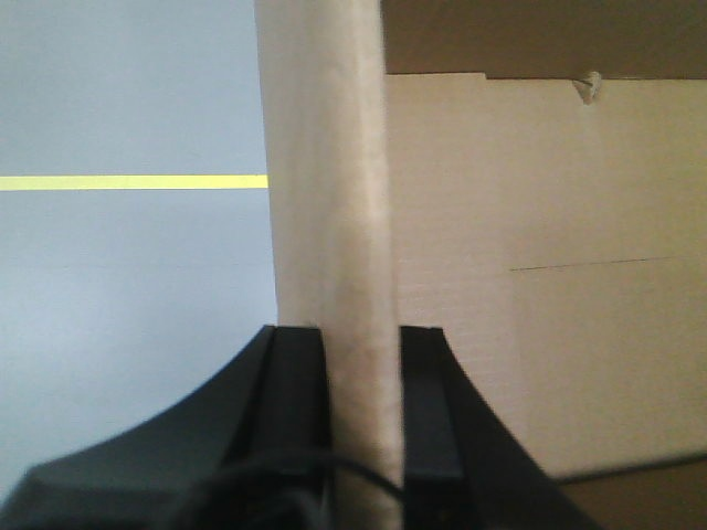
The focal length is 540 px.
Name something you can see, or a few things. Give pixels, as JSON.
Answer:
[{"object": "wall", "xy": [133, 88]}]

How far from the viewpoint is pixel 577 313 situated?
34.1cm

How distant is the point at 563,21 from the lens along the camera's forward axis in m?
0.29

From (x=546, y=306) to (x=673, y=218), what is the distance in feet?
0.38

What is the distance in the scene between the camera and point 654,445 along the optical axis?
333mm

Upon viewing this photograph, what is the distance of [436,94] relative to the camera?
1.129ft

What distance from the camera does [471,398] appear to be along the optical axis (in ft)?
0.28

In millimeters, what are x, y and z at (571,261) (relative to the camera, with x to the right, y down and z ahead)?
(146, 15, 346)

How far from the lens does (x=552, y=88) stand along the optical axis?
36.6 cm

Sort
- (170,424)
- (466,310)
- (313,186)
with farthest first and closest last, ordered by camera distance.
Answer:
(466,310) → (313,186) → (170,424)

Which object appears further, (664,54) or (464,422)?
(664,54)

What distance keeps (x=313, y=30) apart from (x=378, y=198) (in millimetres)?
39

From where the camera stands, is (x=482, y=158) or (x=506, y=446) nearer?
(x=506, y=446)

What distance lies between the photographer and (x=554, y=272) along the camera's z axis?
13.46 inches

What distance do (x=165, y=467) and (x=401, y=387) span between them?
3.8 cm

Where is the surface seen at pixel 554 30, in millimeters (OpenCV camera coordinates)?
(116, -114, 298)

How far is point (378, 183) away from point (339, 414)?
0.04 meters

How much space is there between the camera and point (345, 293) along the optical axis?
0.09m
